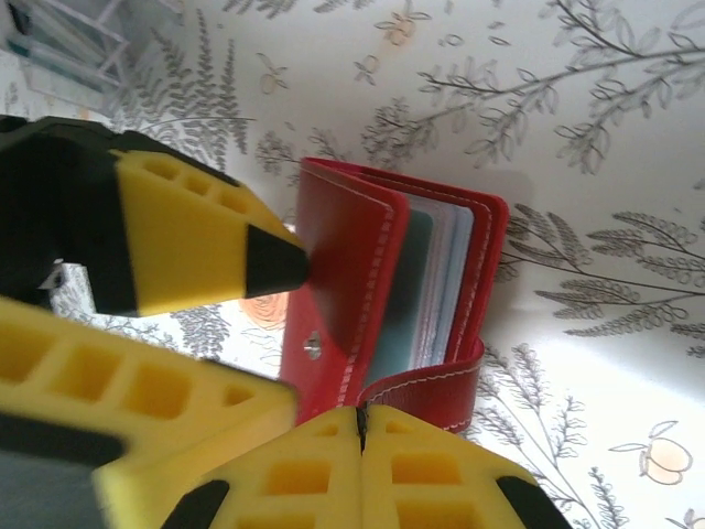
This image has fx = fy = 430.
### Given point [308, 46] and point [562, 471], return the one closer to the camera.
point [562, 471]

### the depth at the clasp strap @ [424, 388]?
10.9 cm

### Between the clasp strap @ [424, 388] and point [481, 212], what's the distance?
5.0 cm

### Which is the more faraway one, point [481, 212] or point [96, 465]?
point [481, 212]

